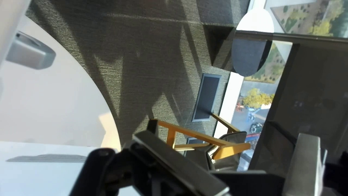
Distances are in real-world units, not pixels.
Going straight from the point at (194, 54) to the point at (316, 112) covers 34 inches.
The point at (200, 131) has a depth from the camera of 74 inches.
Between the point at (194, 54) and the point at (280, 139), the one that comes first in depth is the point at (280, 139).
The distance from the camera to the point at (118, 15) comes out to 45 inches.
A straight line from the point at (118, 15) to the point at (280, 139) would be 47 inches long.
